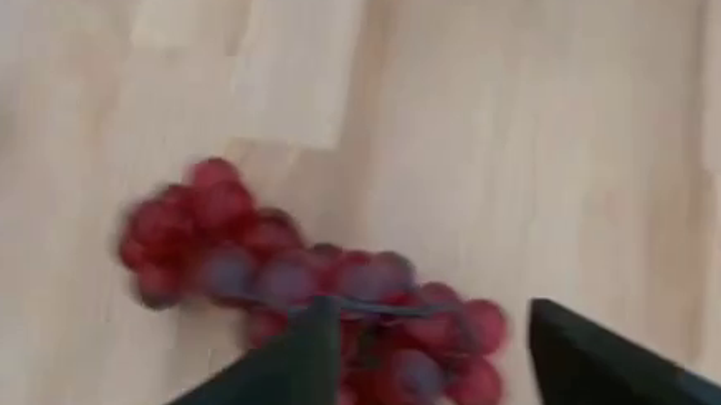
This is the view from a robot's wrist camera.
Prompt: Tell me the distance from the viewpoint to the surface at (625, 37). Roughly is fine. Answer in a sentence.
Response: The depth is 21 cm.

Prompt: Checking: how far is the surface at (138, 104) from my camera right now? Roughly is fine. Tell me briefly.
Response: About 22 cm.

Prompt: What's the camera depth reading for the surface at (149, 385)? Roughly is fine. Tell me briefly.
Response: About 19 cm.

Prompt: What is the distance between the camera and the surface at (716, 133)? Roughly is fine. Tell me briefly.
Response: About 20 cm.

